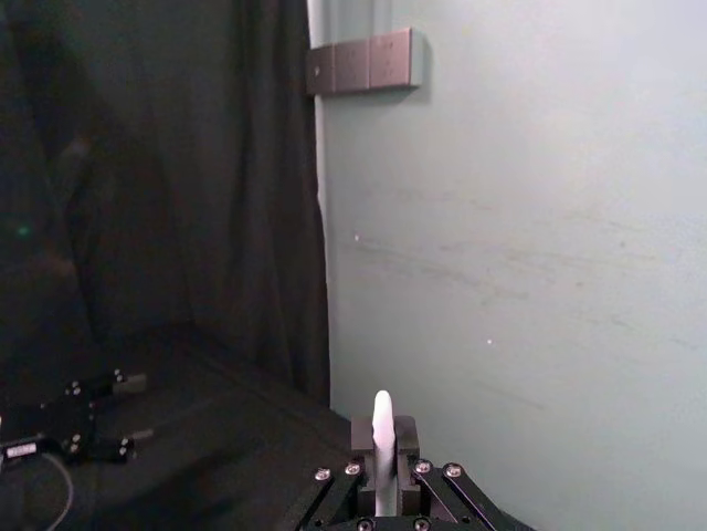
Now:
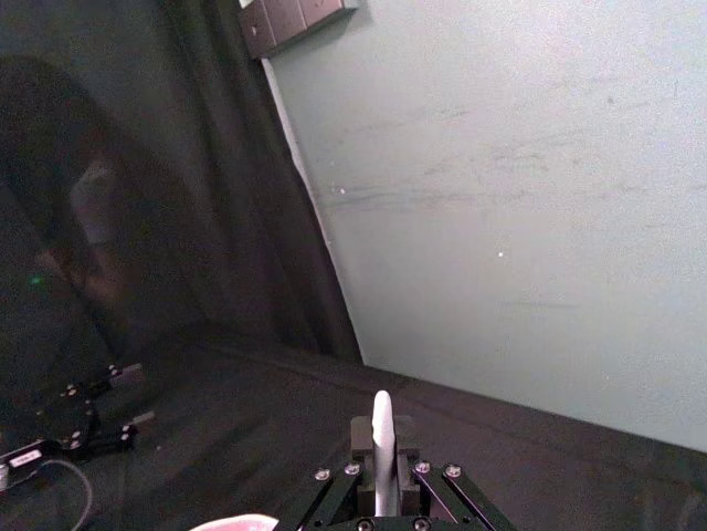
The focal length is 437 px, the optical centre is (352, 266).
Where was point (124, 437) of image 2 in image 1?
[122, 451]
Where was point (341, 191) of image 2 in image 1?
[355, 238]
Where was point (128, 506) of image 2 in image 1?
[100, 512]
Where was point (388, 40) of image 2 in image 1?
[440, 123]
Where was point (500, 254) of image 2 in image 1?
[489, 342]
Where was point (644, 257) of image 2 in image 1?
[615, 383]
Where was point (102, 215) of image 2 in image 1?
[123, 201]
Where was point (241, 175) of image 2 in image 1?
[265, 196]
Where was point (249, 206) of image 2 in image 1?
[263, 226]
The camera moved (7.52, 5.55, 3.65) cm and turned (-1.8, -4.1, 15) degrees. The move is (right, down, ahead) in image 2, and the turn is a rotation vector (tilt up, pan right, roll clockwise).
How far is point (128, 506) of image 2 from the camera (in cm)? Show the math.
In image 1: (100, 512)
Lens distortion: small
Without the rotation = (100, 512) rotated by (1.8, 4.1, -15) degrees = (210, 537)
Disparity in x = 210 - 128 = 82 px
Pixels from centre = 210 - 352 = -142 px
Depth = (focal length * move right - pixels from centre * move ahead) / disparity = (437 * 7.52 - (-142) * 3.65) / 82 = (3286.24 - (-518.3)) / 82 = 3804.54 / 82 = 46.4 cm
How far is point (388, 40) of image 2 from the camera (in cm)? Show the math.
In image 1: (440, 123)
Lens distortion: small
Without the rotation = (440, 123) rotated by (1.8, 4.1, -15) degrees = (431, 83)
Disparity in x = 431 - 388 = 43 px
Pixels from centre = 431 - 352 = 79 px
Depth = (focal length * move right - pixels from centre * move ahead) / disparity = (437 * 7.52 - 79 * 3.65) / 43 = (3286.24 - 288.35) / 43 = 2997.89 / 43 = 69.7 cm
